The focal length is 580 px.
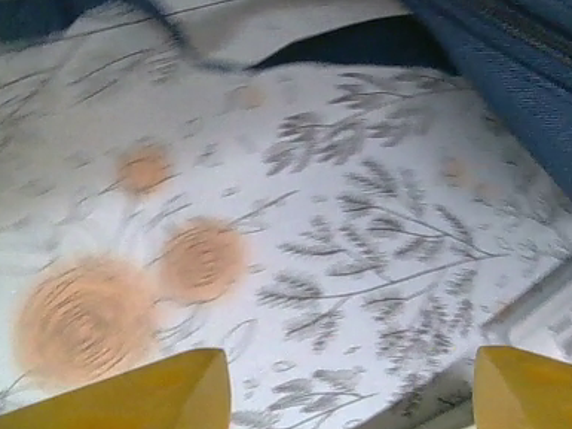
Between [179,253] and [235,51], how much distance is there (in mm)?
80

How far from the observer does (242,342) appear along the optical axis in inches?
8.42

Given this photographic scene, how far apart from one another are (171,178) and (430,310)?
120 mm

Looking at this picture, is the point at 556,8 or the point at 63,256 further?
the point at 63,256

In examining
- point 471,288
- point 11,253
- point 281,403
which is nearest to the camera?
point 11,253

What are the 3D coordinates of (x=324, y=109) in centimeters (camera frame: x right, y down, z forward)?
(1.6, -4.3, 23.5)

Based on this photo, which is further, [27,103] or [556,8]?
[27,103]

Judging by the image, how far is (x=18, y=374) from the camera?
7.38 inches

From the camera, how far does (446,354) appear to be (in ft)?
0.807

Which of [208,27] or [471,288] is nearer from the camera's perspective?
[208,27]

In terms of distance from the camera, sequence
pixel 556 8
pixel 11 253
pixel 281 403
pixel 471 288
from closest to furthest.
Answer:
1. pixel 556 8
2. pixel 11 253
3. pixel 281 403
4. pixel 471 288

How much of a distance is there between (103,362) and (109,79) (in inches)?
3.73

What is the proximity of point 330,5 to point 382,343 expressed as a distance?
0.143 m

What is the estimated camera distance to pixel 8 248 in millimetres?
189

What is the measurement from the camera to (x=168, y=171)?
0.687 feet

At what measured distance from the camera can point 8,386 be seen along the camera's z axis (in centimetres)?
18.6

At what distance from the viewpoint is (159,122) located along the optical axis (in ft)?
0.688

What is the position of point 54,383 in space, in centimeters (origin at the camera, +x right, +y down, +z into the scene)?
(-7.1, 5.2, 19.1)

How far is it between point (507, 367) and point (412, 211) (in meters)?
0.169

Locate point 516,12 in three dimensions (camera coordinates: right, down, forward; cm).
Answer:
(6.0, -5.3, 14.2)

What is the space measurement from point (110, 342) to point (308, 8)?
14.8 centimetres

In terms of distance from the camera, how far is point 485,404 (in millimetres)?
89

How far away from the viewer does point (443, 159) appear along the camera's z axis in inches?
10.05
